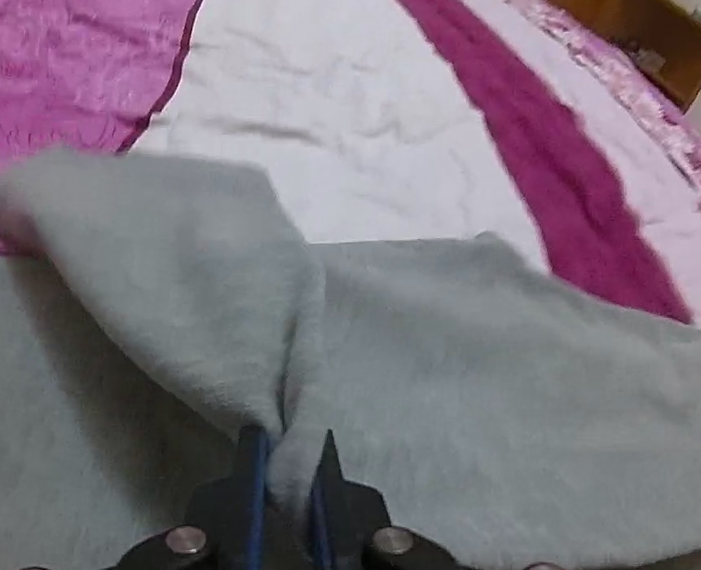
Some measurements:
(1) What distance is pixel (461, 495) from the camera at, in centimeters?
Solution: Around 18 centimeters
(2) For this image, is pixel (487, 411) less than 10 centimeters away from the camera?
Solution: No
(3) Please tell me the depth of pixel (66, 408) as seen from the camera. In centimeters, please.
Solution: Around 16 centimeters
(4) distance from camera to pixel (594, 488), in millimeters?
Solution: Around 207 millimeters
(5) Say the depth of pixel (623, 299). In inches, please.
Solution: Around 14 inches
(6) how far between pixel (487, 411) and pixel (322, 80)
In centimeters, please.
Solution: Around 33 centimeters
